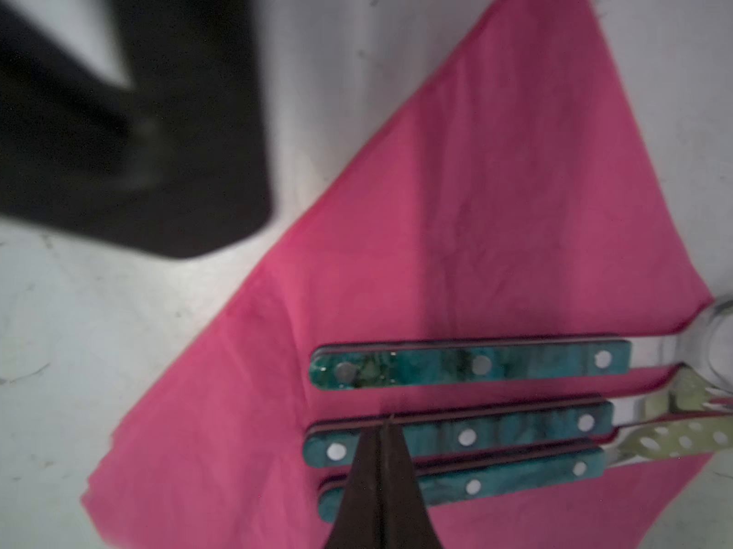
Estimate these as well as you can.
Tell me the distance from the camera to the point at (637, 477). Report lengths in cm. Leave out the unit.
13.7
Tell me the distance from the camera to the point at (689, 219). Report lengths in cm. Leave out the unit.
11.5
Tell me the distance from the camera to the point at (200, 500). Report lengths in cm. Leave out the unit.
11.1
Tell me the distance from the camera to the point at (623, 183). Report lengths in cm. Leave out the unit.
10.0
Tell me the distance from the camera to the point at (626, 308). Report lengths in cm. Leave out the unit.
11.5
